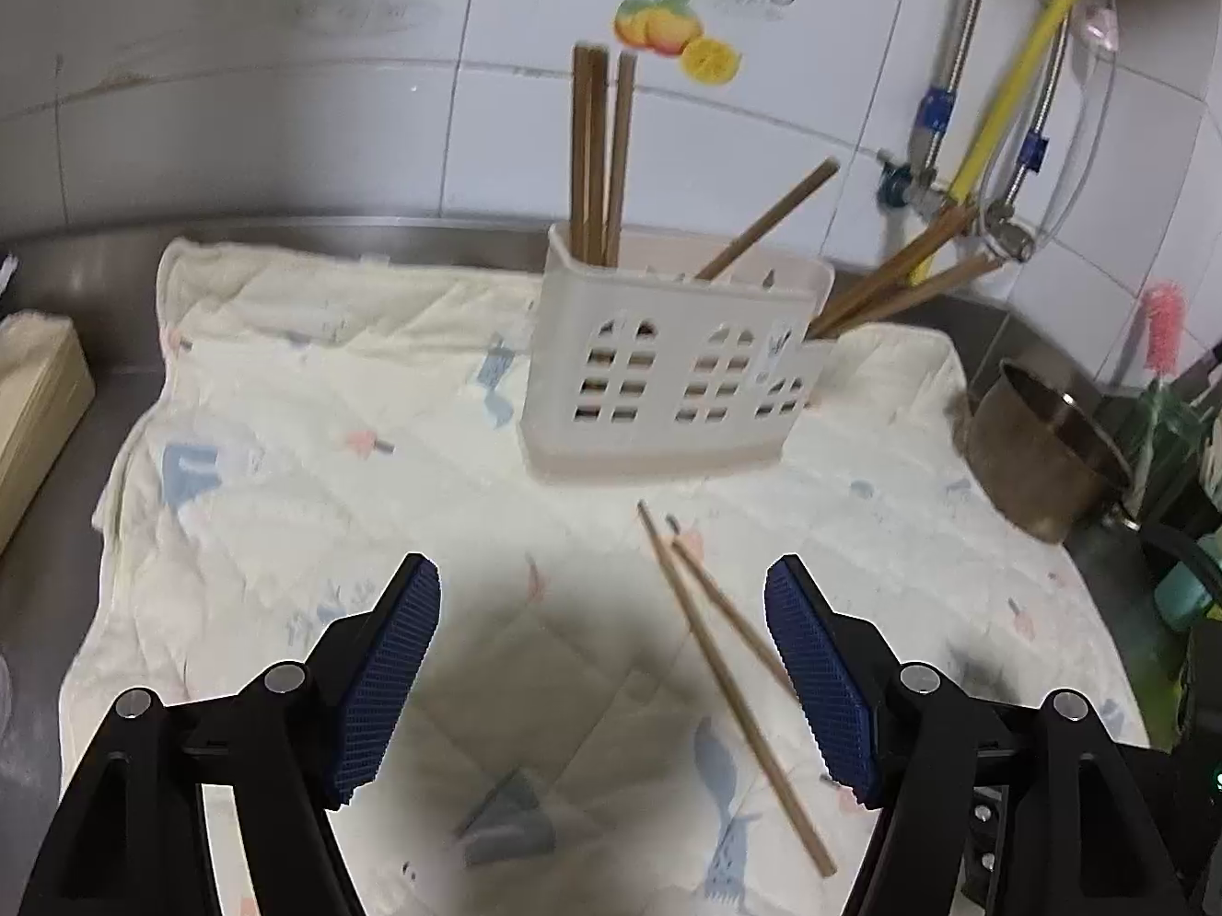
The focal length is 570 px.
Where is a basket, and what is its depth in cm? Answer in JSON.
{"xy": [655, 373], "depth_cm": 31.4}
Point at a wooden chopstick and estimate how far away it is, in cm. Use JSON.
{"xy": [824, 168], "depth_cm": 22.4}
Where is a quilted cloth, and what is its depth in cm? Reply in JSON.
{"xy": [568, 834], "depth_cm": 18.5}
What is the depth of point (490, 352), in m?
0.408
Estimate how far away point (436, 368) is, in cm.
39.4
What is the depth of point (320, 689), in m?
0.071
